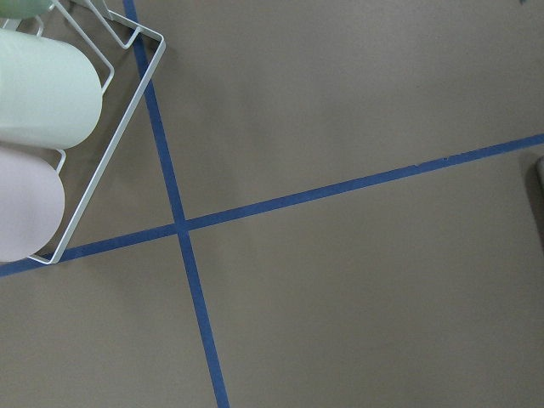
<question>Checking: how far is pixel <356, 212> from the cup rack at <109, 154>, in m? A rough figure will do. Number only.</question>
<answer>0.24</answer>
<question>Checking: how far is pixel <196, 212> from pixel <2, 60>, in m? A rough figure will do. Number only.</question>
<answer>0.19</answer>
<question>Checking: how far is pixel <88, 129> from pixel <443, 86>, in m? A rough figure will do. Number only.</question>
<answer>0.34</answer>
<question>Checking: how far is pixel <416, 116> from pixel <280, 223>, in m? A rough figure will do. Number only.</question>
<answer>0.17</answer>
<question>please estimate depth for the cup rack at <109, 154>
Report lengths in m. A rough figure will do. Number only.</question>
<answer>0.36</answer>
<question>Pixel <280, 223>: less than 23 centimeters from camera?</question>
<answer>No.</answer>
